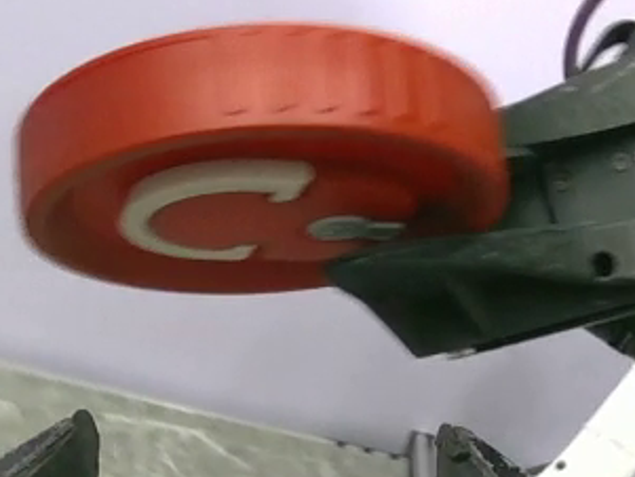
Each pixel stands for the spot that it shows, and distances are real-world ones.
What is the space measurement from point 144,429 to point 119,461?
55 millimetres

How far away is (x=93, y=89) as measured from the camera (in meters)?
0.156

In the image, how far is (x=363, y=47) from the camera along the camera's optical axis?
0.509 ft

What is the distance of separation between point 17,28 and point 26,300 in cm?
27.7

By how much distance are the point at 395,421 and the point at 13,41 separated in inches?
20.99

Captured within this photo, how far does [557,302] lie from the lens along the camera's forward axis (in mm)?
245

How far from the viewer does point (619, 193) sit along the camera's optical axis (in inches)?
9.78

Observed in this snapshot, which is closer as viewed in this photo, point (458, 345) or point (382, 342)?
point (458, 345)

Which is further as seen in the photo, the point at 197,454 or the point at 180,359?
the point at 180,359

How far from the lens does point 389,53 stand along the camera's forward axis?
15.8cm

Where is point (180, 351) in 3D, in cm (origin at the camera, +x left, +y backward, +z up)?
(14.6, -87.2, -12.1)

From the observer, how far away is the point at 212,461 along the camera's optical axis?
0.775 m

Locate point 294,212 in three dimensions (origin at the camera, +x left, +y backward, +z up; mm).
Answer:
(6, -197, 6)

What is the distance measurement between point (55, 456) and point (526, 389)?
0.791 meters

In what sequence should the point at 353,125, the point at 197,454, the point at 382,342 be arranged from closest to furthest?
the point at 353,125 → the point at 197,454 → the point at 382,342

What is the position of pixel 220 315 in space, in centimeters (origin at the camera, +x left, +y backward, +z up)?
(10.0, -85.1, -8.1)

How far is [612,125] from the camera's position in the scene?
0.777 feet

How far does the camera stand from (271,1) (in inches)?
28.46

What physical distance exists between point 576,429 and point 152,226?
0.778 meters

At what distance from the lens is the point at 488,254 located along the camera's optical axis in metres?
0.214

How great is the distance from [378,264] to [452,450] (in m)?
0.076

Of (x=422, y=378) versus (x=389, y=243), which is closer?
(x=389, y=243)

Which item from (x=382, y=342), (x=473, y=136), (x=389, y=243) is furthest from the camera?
(x=382, y=342)
